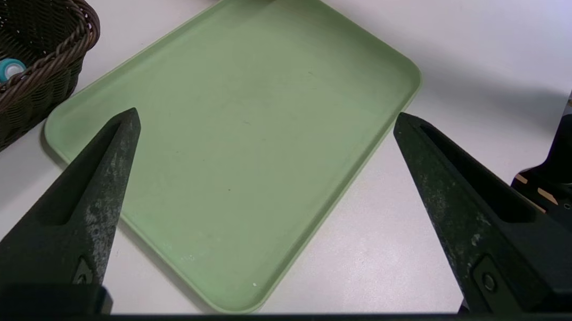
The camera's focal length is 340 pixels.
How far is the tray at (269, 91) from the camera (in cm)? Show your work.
Actual size ≈ 27.2 cm
Edge pixels: (136, 56), (336, 202)
Size in pixels = √((336 - 136)² + (202 - 56)²) = 248 px
Depth = focal length × actual size / size in pixels = 340 × 27.2 / 248 = 37.3 cm
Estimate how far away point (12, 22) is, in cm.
36.5
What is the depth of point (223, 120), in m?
0.373
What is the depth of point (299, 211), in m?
0.333
